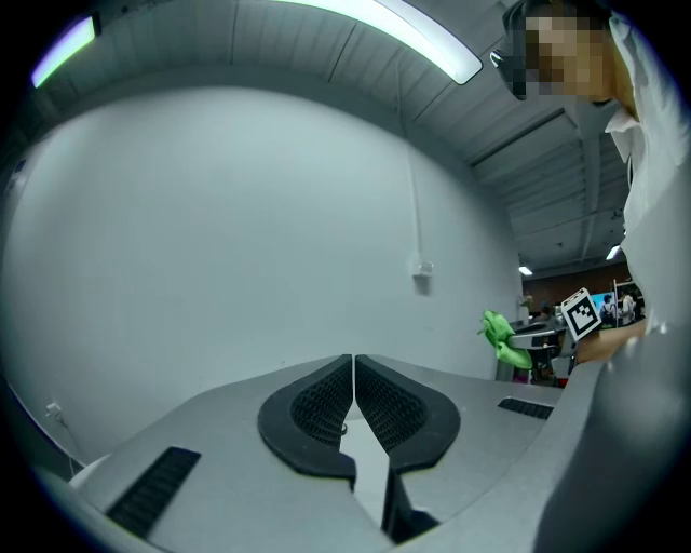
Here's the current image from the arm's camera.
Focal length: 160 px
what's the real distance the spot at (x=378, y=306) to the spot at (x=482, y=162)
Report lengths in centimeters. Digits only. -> 167.5
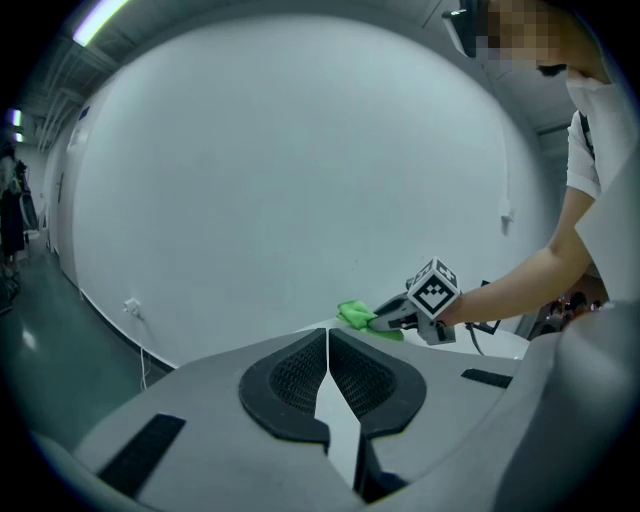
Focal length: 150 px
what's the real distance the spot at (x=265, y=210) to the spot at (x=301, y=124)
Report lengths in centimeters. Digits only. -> 30.2
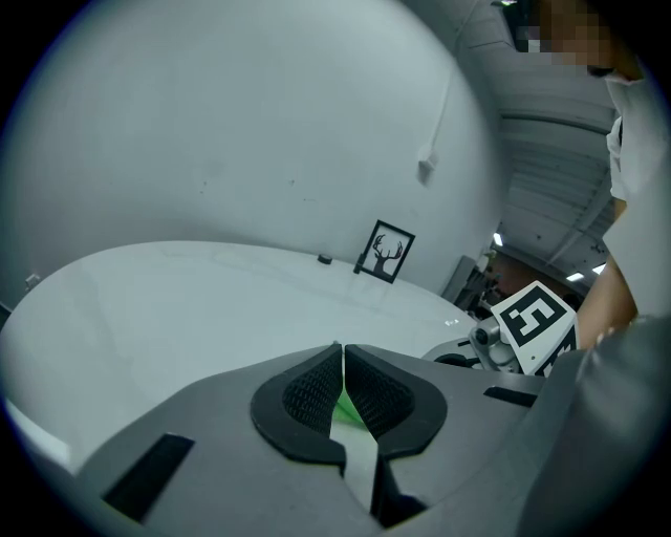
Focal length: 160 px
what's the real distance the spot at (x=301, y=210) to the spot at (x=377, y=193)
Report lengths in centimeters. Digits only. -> 31.4
